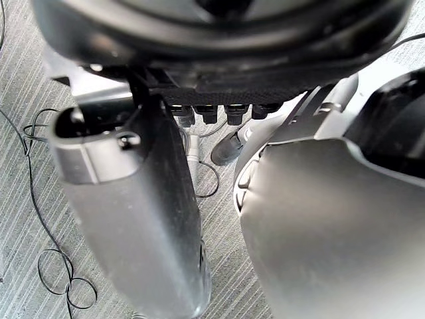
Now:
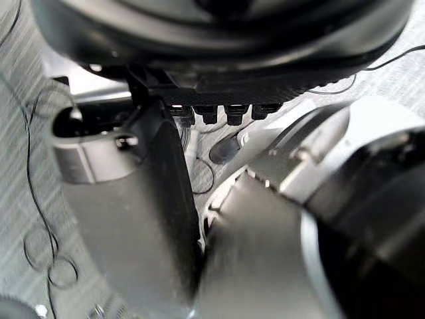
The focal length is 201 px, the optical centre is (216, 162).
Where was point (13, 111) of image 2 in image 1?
[10, 136]
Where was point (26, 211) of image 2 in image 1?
[36, 236]
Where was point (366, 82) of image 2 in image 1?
hidden
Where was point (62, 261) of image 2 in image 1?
[79, 281]
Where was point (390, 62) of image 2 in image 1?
hidden
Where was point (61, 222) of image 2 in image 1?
[73, 242]
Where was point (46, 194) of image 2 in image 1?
[54, 216]
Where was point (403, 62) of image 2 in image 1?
hidden
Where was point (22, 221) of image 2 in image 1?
[34, 247]
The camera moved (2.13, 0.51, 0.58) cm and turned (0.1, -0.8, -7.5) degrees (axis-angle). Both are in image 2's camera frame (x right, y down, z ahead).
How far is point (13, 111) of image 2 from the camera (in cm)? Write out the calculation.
Same point in image 1: (10, 136)
Lens distortion: small
With the camera's turn undone = (10, 136) rotated by (-0.1, 0.8, 7.5) degrees = (21, 111)
Parallax in x = 21 - 13 = 8 px, too small to triangulate
Depth ≈ 71.2 cm
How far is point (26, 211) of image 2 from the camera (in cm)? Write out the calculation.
Same point in image 1: (36, 236)
Lens distortion: small
With the camera's turn undone = (36, 236) rotated by (-0.1, 0.8, 7.5) degrees = (33, 212)
Parallax in x = 33 - 26 = 7 px, too small to triangulate
Depth ≈ 73.3 cm
